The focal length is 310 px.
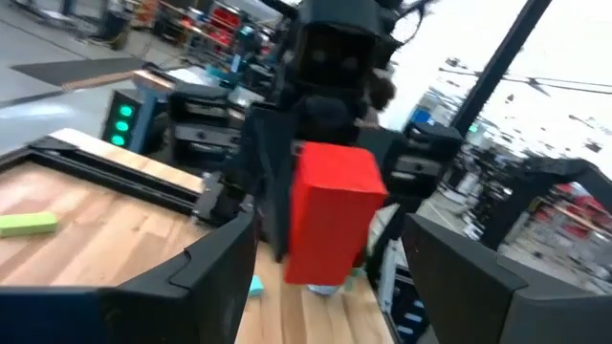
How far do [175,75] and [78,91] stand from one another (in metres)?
2.235

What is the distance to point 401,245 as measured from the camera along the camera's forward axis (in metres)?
0.677

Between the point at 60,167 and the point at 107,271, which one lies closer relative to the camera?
the point at 107,271

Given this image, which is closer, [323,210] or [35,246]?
[323,210]

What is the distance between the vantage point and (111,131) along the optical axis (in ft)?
7.622

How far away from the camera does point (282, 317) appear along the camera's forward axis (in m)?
0.499

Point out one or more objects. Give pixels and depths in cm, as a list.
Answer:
- red block (330, 215): 11.6 cm

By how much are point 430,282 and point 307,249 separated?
5.2 cm

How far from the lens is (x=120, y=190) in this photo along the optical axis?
59.9 cm

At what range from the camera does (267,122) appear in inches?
7.04

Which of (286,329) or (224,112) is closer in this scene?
(224,112)

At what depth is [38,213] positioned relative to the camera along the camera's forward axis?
449mm

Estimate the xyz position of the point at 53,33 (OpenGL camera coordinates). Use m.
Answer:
(-3.624, 2.006, -4.358)

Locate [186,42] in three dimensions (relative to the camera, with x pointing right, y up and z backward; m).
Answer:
(-1.989, 2.177, -5.057)

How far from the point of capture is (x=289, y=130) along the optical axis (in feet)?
0.604

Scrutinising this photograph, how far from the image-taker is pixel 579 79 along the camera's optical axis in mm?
3185

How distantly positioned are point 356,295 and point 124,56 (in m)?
5.806

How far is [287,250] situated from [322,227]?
2.4 centimetres
